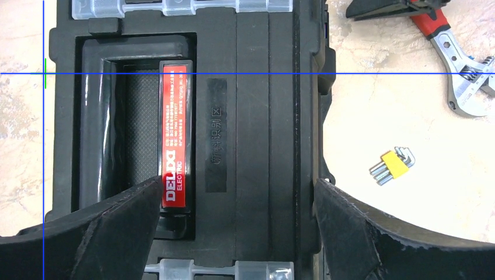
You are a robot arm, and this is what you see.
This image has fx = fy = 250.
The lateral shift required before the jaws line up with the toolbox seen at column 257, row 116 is 1.2 centimetres right.
